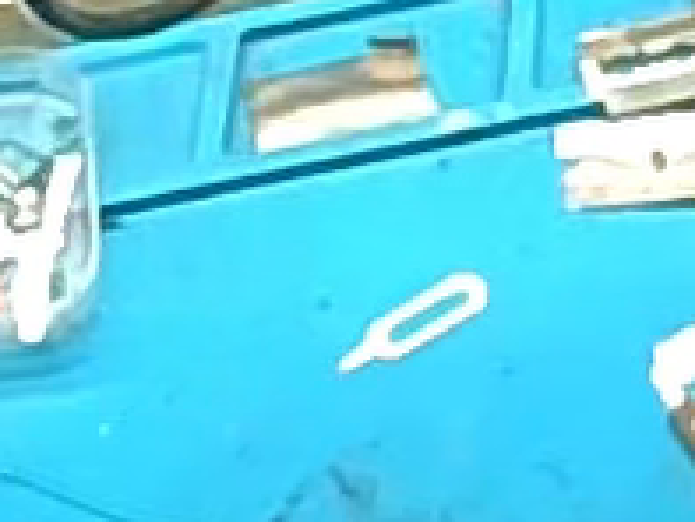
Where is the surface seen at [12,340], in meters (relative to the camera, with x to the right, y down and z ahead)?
(-0.066, 0.016, 0.416)

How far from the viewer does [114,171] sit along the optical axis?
0.429 metres

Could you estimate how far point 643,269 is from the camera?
428 mm

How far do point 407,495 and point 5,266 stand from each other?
92 mm

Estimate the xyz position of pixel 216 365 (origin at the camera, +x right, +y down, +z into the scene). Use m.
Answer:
(-0.026, 0.020, 0.416)

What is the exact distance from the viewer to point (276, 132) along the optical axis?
0.440 meters

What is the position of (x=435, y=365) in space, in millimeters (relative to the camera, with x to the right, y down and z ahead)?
(17, 20, 418)

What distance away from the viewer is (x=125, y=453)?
0.408 m

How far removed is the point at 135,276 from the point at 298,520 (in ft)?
0.196

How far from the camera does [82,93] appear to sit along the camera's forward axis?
0.436 meters

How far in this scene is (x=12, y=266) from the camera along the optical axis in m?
0.421

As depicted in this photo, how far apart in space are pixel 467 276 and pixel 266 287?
0.131 feet

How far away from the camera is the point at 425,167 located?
1.439 ft

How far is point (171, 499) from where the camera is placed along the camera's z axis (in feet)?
1.326

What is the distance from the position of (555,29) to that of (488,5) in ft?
0.050

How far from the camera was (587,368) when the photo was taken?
1.370ft

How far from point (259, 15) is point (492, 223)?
0.224ft

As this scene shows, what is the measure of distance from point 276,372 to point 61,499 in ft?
0.159
